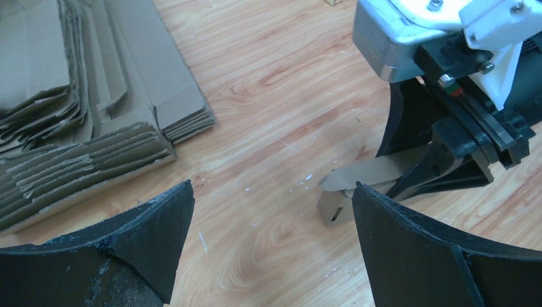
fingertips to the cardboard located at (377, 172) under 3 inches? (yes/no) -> no
